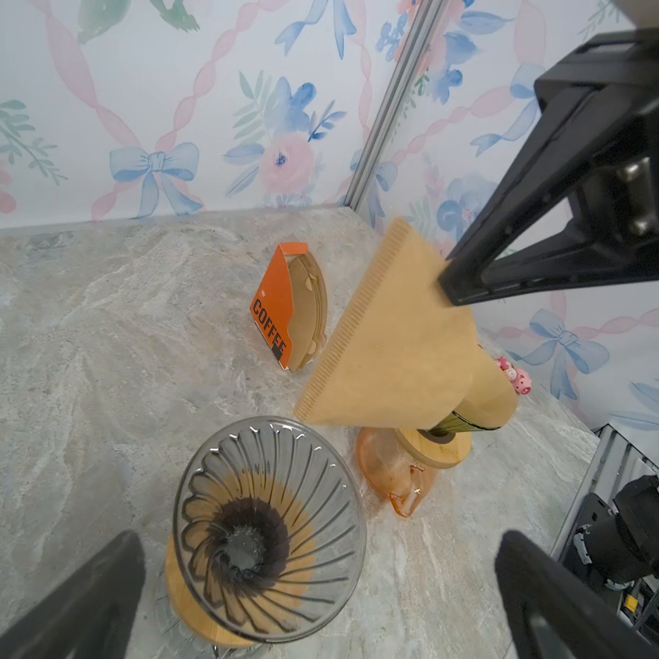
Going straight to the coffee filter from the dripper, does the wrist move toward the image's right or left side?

right

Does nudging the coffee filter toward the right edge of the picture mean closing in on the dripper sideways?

no

